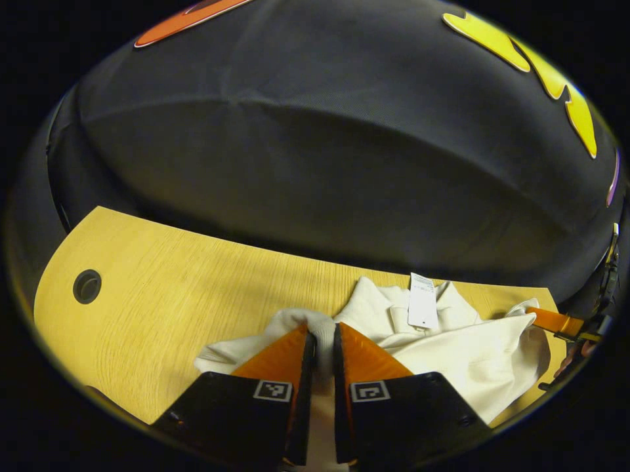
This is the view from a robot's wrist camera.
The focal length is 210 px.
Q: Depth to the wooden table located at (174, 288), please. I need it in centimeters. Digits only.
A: 16.4
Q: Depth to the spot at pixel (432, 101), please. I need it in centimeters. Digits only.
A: 13.2
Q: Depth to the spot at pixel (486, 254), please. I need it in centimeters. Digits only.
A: 25.4
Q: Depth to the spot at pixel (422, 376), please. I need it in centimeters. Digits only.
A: 5.9
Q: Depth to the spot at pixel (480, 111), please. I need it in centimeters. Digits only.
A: 12.4
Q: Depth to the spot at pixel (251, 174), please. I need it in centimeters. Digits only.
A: 20.5
